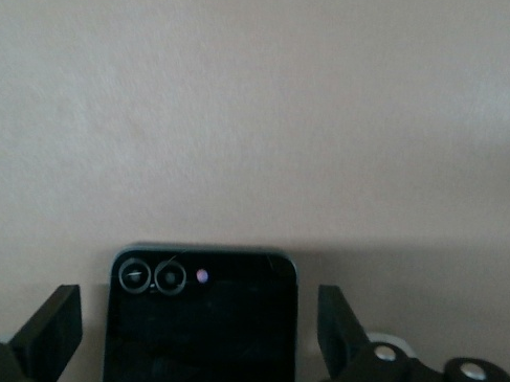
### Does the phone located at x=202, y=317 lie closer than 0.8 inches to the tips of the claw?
Yes.

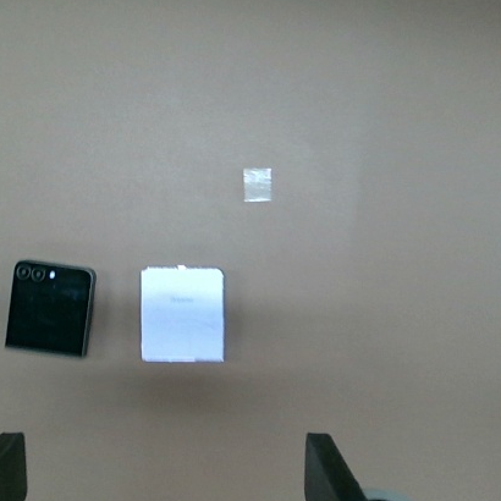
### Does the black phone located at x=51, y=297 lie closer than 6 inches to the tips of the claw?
No.

